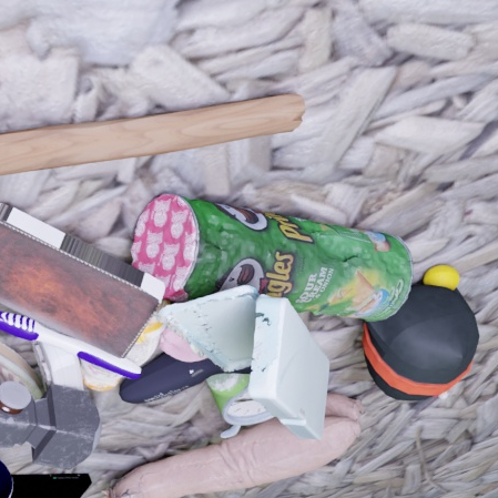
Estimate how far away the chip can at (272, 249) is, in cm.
74.4
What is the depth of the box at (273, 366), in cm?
72.1
